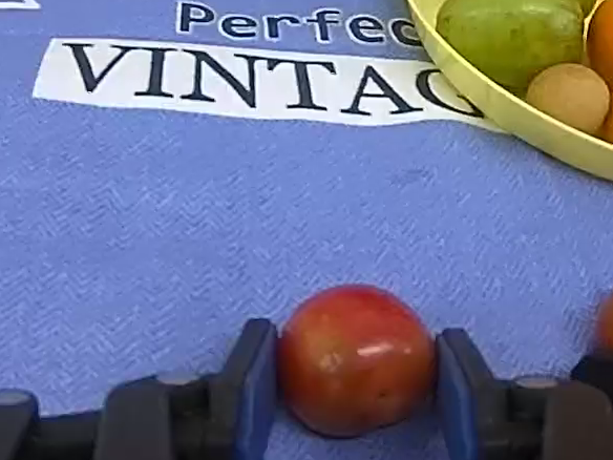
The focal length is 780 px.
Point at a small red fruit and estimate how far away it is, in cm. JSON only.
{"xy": [356, 360], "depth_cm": 14.1}
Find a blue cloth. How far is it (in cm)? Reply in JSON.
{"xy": [76, 222], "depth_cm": 18.9}
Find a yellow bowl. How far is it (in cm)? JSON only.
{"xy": [548, 138], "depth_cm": 23.3}
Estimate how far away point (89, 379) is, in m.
0.15
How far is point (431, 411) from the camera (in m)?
0.16
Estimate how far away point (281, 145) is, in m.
0.23
